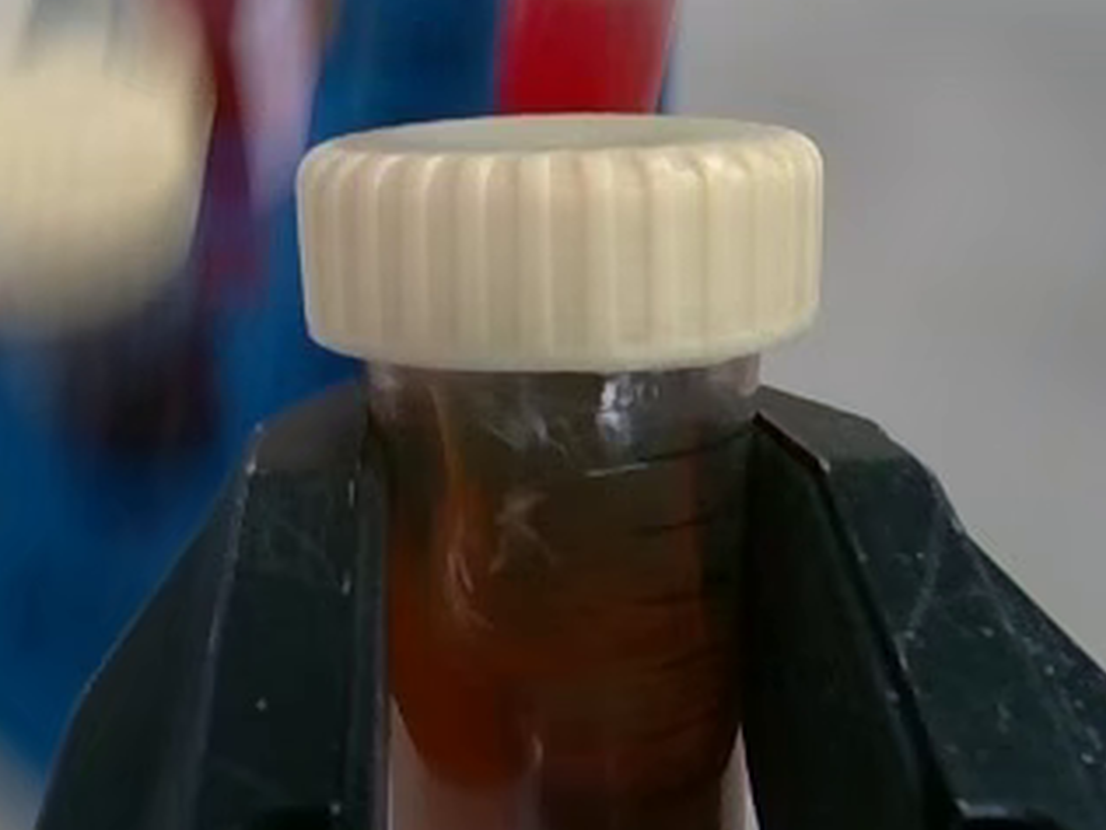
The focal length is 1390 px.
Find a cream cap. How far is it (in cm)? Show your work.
Pixel: (488, 243)
Opposite edges: (302, 245), (820, 245)
Size in the image = 820 - 302 = 518 px
Actual size ≈ 3.2 cm
Depth = focal length × actual size / size in the image = 1390 × 3.2 / 518 = 8.6 cm
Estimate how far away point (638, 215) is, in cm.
7.8
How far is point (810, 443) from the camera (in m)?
0.083
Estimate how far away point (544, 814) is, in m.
0.087
